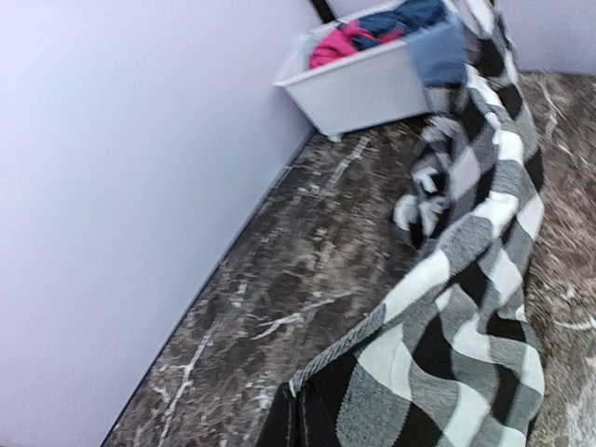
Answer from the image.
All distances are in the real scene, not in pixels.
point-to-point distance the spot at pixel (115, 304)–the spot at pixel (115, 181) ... 208 mm.
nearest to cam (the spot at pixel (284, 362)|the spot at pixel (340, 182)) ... The spot at pixel (284, 362).
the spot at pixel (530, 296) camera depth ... 272 mm.
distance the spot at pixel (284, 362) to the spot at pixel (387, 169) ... 338 mm.
